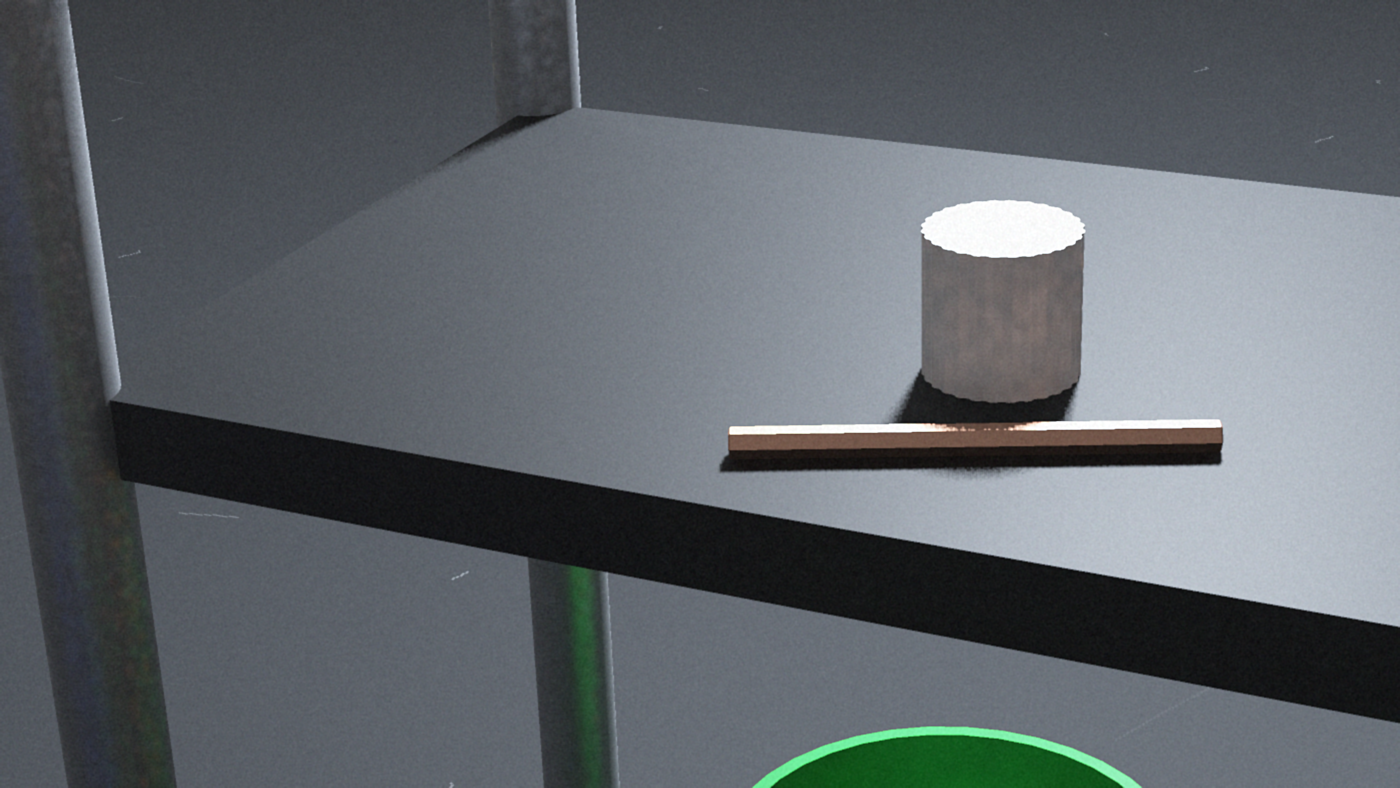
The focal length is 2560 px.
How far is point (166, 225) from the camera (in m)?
1.15
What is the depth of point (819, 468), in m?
0.39
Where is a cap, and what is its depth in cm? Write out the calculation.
Position in the image: (1002, 300)
Edges: (1003, 201), (1003, 401)
Size in pixels = 401 - 201 = 200 px
True size ≈ 3.4 cm
Depth = focal length · true size / size in pixels = 2560 · 3.4 / 200 = 43.5 cm
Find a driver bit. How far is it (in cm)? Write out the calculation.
Position in the image: (975, 439)
Edges: (728, 443), (1222, 436)
Size in pixels = √((1222 - 728)² + (443 - 436)²) = 494 px
True size ≈ 7.5 cm
Depth = focal length · true size / size in pixels = 2560 · 7.5 / 494 = 38.9 cm
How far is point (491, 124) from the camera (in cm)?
127.1
